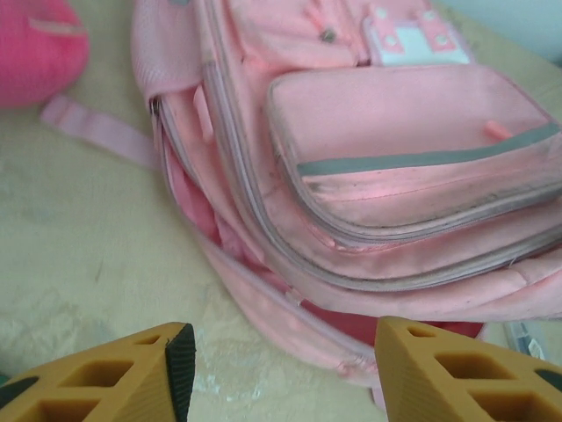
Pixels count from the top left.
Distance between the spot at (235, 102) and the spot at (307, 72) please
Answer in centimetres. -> 6.5 centimetres
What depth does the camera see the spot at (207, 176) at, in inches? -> 9.7 inches
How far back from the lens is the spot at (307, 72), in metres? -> 0.262 metres
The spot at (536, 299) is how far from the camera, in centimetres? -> 20.9 centimetres
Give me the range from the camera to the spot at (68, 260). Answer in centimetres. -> 22.5 centimetres
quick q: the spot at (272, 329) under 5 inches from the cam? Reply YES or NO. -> NO
